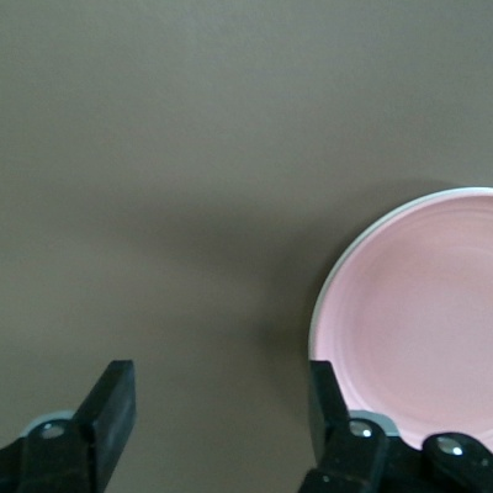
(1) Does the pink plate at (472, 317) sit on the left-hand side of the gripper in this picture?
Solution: No.
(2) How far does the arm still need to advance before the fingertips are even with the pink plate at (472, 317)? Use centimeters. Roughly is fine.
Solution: 14 centimeters.
